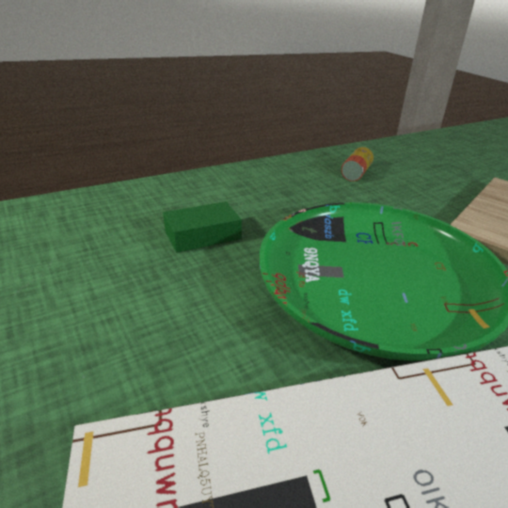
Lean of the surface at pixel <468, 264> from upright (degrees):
64
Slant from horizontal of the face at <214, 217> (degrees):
0
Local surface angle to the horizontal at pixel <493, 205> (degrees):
0
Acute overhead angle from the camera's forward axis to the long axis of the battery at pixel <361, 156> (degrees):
26
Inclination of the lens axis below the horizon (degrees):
34
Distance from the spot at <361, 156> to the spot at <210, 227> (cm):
22.6
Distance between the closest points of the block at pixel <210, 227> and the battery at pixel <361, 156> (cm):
16.5
